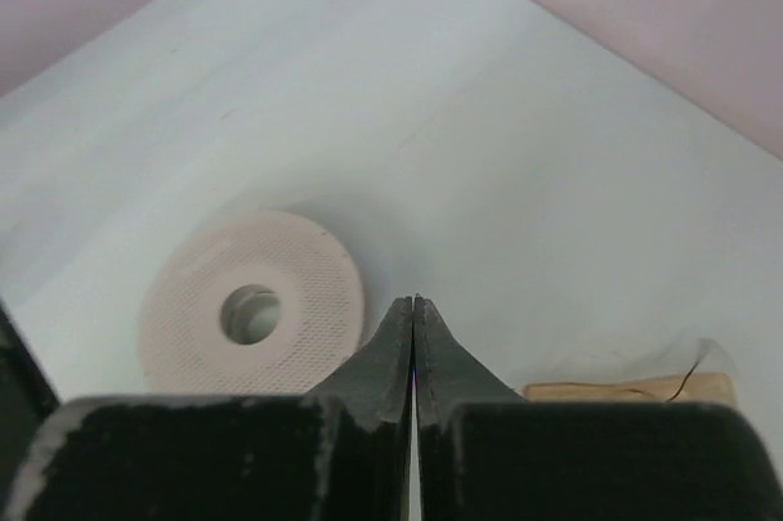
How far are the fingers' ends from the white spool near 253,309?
36.2cm
